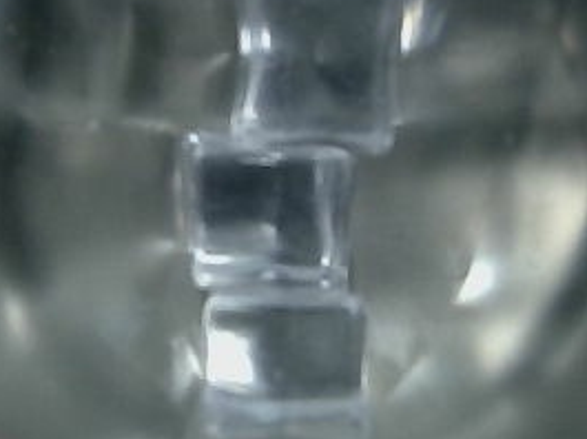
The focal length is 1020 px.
gripper aperture needed for the ice at (266, 207) (centimeters)? A rough figure will do. Number only.
2

